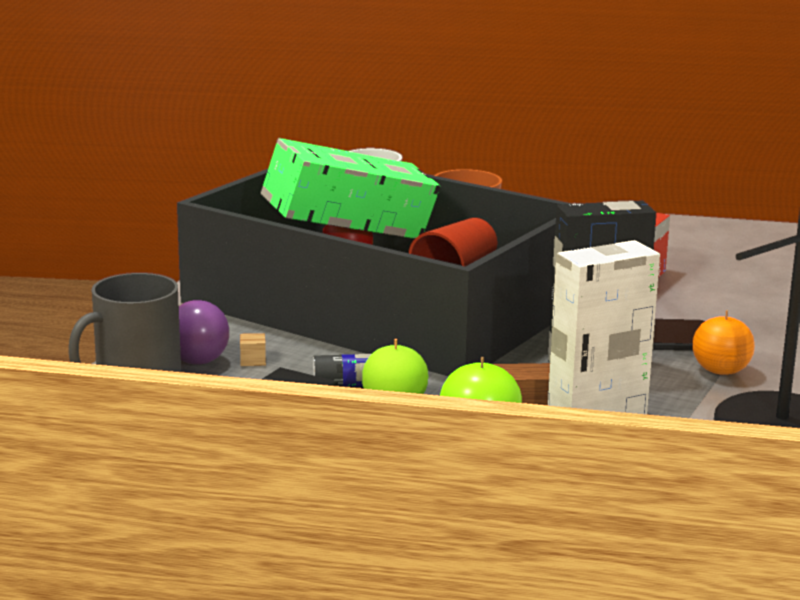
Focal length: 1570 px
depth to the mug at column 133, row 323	1.52 meters
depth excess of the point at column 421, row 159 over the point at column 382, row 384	2.70 meters
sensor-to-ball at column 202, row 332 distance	1.60 meters
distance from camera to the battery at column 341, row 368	1.58 meters
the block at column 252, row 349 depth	1.63 meters
